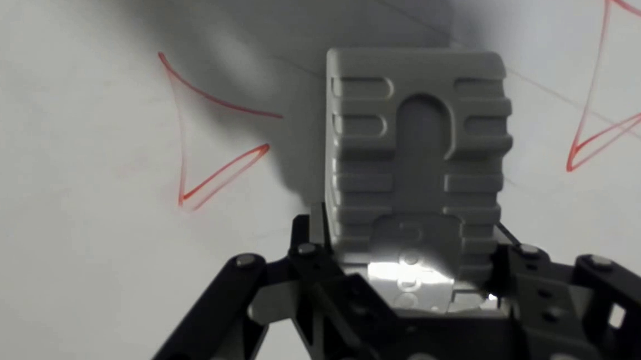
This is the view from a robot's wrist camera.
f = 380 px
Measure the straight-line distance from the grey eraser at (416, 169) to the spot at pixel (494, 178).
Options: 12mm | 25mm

25mm

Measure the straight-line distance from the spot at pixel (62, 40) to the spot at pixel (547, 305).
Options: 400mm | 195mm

195mm

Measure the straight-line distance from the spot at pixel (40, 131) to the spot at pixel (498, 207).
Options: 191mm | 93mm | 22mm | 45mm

191mm

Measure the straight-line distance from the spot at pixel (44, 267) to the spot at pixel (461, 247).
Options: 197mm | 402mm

197mm

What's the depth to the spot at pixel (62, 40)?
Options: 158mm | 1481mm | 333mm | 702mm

158mm

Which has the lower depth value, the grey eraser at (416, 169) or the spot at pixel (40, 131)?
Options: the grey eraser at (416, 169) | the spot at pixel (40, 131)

the grey eraser at (416, 169)

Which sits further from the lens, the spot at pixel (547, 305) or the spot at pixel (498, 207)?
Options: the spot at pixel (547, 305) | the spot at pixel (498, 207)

the spot at pixel (498, 207)

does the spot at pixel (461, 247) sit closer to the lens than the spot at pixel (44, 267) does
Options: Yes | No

Yes

